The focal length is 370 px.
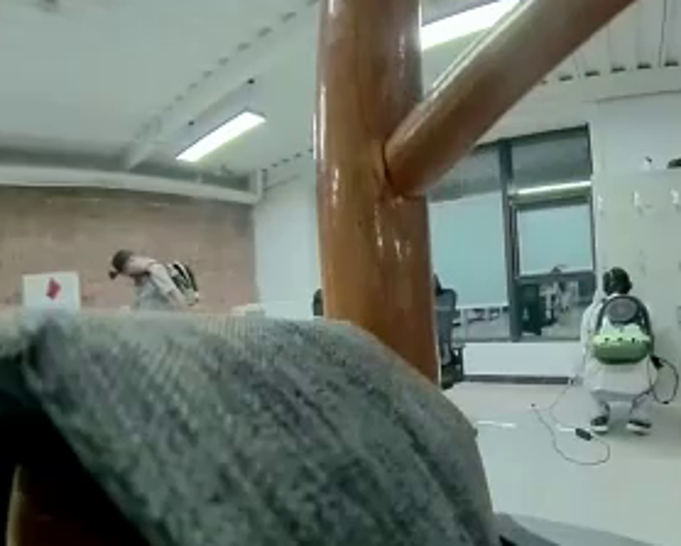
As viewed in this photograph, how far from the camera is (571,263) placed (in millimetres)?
3138

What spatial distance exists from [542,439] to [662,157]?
8.505 feet

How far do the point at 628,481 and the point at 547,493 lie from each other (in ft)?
1.455

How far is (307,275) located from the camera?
4.973 meters

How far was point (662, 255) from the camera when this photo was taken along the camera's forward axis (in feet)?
6.543

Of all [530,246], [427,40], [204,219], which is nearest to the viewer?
[427,40]

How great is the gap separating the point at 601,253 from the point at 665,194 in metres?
0.664

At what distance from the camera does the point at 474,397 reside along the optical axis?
3.132 metres

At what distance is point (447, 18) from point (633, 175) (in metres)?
1.710

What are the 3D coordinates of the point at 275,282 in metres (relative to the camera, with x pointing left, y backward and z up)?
(0.896, -5.354, -0.128)

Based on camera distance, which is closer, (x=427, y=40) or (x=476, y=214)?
(x=427, y=40)

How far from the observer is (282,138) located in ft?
14.548

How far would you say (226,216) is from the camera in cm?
533.0

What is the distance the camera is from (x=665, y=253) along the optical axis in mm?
1982

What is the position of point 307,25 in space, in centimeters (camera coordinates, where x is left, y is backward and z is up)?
(29.5, -229.8, 156.6)

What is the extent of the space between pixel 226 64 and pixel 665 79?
3.565 m

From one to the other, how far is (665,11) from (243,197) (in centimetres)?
499.5

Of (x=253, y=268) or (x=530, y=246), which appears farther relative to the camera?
(x=253, y=268)

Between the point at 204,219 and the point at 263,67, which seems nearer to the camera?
the point at 263,67

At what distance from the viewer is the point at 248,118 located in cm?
310.8

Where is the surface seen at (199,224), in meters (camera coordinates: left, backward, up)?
(1.840, -5.078, 0.647)

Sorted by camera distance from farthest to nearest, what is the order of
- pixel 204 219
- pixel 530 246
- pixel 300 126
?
pixel 204 219, pixel 300 126, pixel 530 246

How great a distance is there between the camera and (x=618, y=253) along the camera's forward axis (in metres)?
2.214
